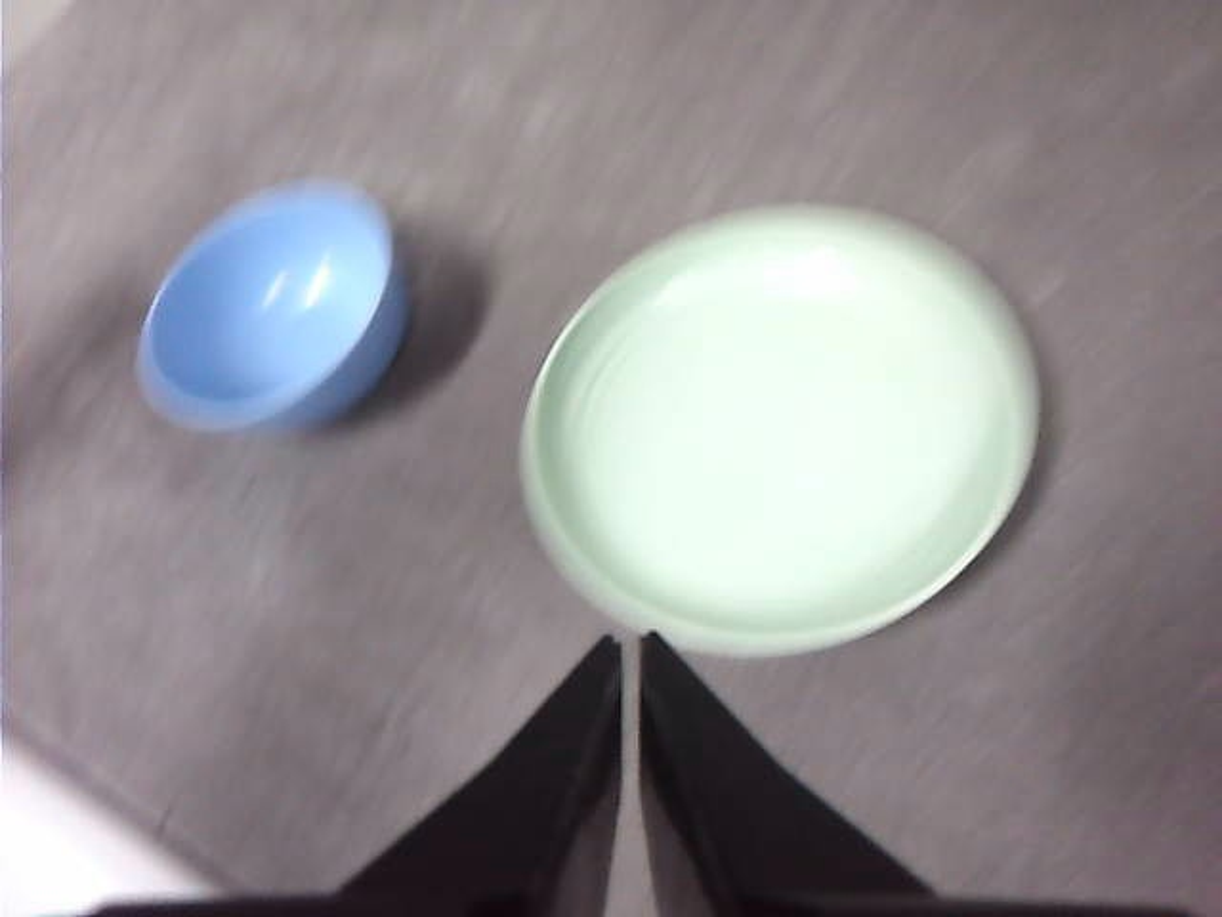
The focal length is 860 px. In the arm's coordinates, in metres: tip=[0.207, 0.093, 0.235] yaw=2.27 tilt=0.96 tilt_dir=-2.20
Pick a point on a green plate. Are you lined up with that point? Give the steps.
Green plate: at (783, 426)
Going straight down, the gripper lands at: (820, 854)
Offset right in the picture ≈ 0.004 m
Offset up in the picture ≈ 0.165 m
Picture right, in the arm's axes = (cos(yaw), sin(yaw)) = (cos(2.27), sin(2.27)) = (-0.644, 0.765)
Picture up, in the arm's axes = (-sin(yaw), cos(yaw)) = (-0.765, -0.644)
Move = offset right × picture right + offset up × picture up = 0.004 × (-0.644, 0.765) + 0.165 × (-0.765, -0.644) = (-0.129, -0.103) m
Goal = tip + move = (0.207, 0.093) + (-0.129, -0.103) = (0.078, -0.010) m
Length of the move = √((-0.129)² + (-0.103)²) = 0.165 m
Lined up (within 0.02 m)? 0.165 ≥ 0.02, so no
